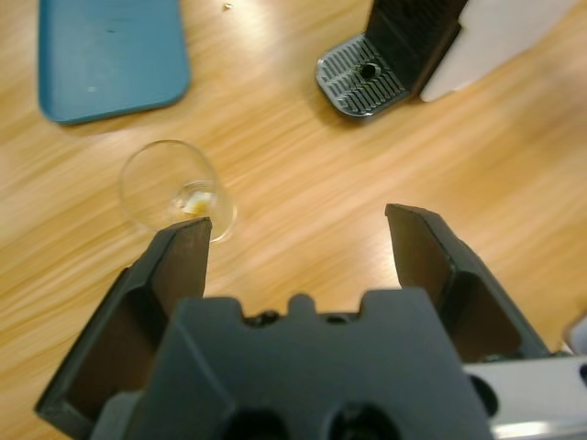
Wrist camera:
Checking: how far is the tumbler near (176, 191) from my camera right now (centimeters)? 28.5 cm
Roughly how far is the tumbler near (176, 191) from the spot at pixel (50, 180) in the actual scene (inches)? 5.4 in
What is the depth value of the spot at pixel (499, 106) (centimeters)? 30.4 cm
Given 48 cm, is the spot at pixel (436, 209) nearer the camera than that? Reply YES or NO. YES
